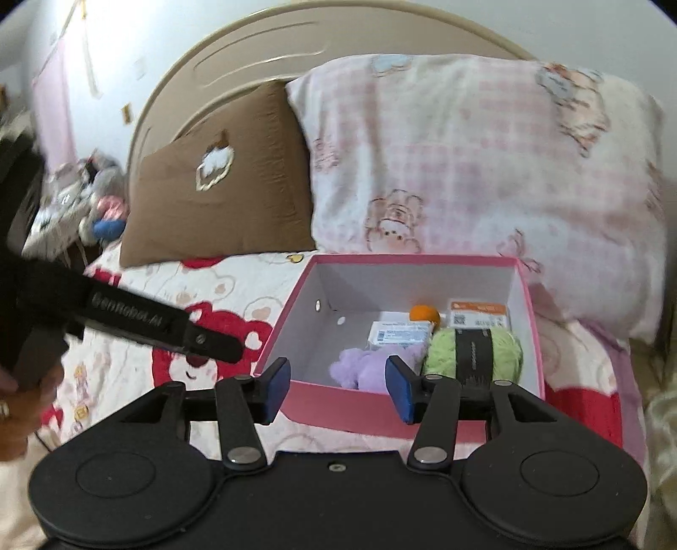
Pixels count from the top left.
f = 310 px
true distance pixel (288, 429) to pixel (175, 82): 0.88 m
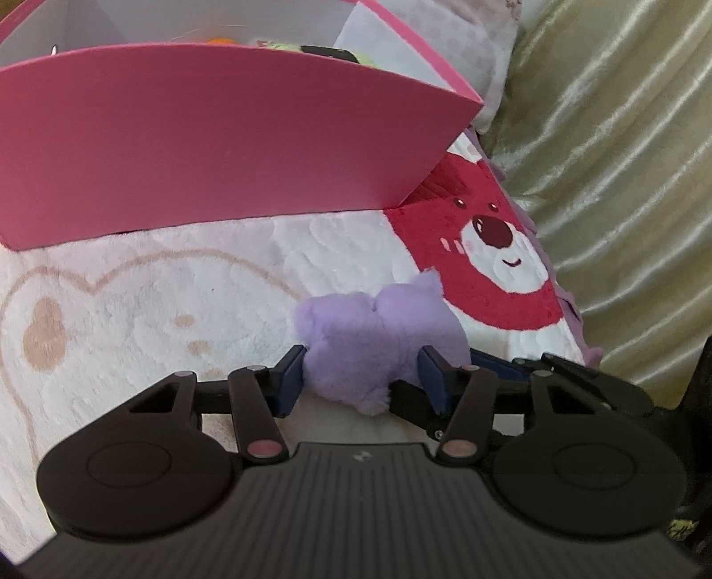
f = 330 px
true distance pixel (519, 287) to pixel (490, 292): 0.04 m
